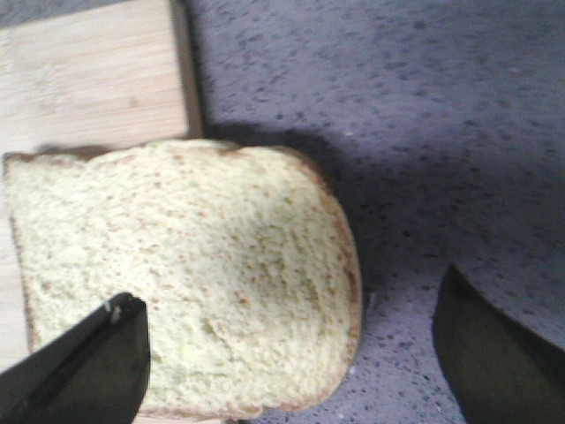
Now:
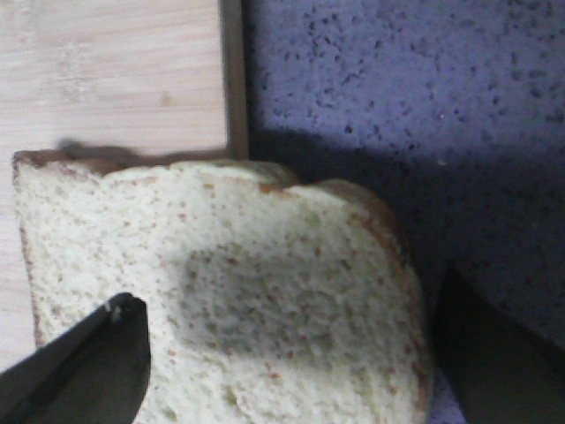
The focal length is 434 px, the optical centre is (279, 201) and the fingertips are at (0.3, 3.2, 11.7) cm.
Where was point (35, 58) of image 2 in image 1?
[15, 80]
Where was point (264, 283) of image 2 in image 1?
[228, 226]
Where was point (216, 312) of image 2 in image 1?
[191, 257]
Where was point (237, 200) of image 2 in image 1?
[201, 164]
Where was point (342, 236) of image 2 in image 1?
[283, 179]
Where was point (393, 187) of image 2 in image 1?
[317, 155]
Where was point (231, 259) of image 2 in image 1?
[200, 212]
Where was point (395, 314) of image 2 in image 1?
[327, 232]
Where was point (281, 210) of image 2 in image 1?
[236, 167]
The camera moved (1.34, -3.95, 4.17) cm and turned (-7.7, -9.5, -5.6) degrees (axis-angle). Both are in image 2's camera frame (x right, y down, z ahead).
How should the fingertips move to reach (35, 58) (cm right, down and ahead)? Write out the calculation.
Same point in image 1: (15, 80)
Lens distortion: small
With the camera's turn undone = (15, 80) rotated by (7.7, 9.5, 5.6) degrees = (110, 6)
Disparity in x = 110 − 35 = 75 px
Pixels from centre = 110 − 279 = -169 px
Depth = (focal length × move right − pixels from centre × move ahead) / disparity = (434 × 1.34 − (-169) × 4.17) / 75 = (581.56 − (-704.73)) / 75 = 1286.29 / 75 = 17.2 cm
Right of the camera = (x − centre x) × depth / focal length = (35 − 279) × 17.2 / 434 = -9.7 cm
Down from the camera = (y − centre y) × depth / focal length = (58 − 201) × 17.2 / 434 = -5.7 cm
From the fingertips = (right, down, depth) − fingertips = (-9.7, -5.7, 17.2) − (0.3, 3.2, 11.7) = (-10.0, -8.9, 5.5) cm
Between the fingers? no
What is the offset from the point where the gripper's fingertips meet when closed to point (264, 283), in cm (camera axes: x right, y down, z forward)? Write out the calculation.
Same point in image 1: (228, 226)
Lens distortion: small
With the camera's turn undone = (228, 226) rotated by (7.7, 9.5, 5.6) degrees = (301, 166)
Disparity in y = 166 − 283 = -117 px
Pixels from centre = 166 − 201 = -35 px
Depth = (focal length × move down − pixels from centre × move ahead) / disparity = (434 × (-3.95) − (-35) × 4.17) / (-117) = (-1714.3 − (-145.95)) / (-117) = -1568.35 / (-117) = 13.4 cm
Right of the camera = (x − centre x) × depth / focal length = (264 − 279) × 13.4 / 434 = -0.5 cm
Down from the camera = (y − centre y) × depth / focal length = (283 − 201) × 13.4 / 434 = 2.5 cm
From the fingertips = (right, down, depth) − fingertips = (-0.5, 2.5, 13.4) − (0.3, 3.2, 11.7) = (-0.8, -0.7, 1.7) cm
Between the fingers? no
